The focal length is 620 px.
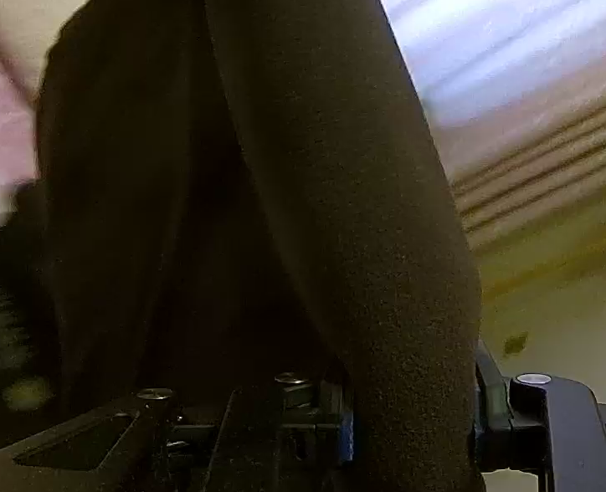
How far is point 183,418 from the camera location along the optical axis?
0.09 meters

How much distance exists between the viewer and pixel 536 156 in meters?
1.84

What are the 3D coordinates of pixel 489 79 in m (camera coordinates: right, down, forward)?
(0.568, -0.514, 1.853)

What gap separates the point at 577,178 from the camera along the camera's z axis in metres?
1.83

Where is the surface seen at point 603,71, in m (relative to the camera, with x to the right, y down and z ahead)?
(0.880, -0.515, 1.673)

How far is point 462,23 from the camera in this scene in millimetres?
1782

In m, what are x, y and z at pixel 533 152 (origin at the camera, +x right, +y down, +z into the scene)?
(0.702, -0.284, 1.837)

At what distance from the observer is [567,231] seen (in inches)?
78.18

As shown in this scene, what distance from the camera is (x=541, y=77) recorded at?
179.0cm

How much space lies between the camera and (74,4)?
2.847 ft

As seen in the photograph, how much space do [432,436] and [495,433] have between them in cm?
1.1

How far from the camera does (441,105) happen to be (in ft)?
6.40

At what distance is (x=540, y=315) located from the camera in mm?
2128

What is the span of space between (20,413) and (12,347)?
0.197ft
